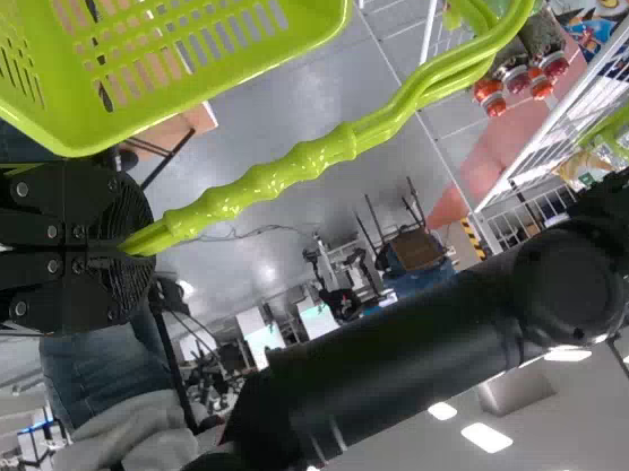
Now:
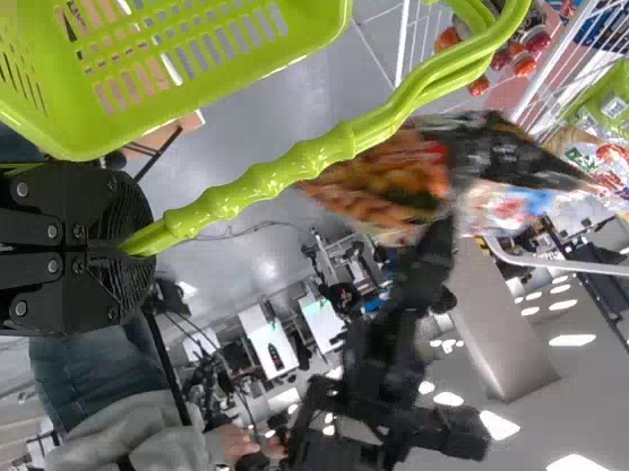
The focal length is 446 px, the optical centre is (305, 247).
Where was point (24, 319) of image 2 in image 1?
on the gripper
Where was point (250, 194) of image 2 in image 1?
moved
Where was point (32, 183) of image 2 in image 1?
on the gripper
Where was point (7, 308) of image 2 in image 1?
on the gripper
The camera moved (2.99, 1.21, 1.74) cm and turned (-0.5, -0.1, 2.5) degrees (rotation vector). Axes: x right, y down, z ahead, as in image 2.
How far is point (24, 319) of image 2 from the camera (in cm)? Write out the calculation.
Match in image 1: it moves with the camera, so can't triangulate
Depth ≈ 13.0 cm
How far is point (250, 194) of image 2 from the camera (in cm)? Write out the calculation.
Match in image 1: it moved, so can't triangulate
Depth ≈ 18.1 cm
